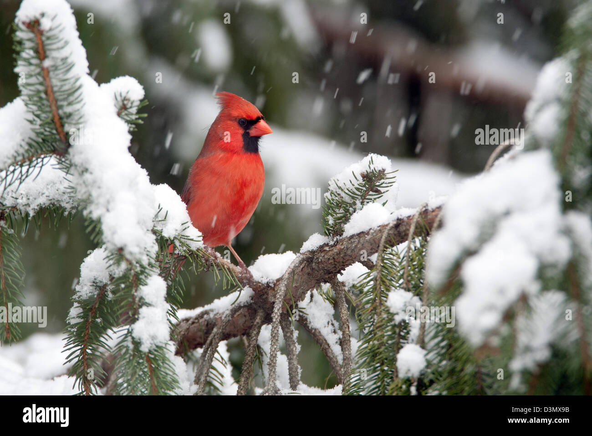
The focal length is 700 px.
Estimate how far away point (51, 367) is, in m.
0.81
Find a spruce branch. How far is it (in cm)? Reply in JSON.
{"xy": [302, 280], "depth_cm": 62.4}
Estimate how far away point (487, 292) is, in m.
0.38
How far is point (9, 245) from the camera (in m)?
0.56
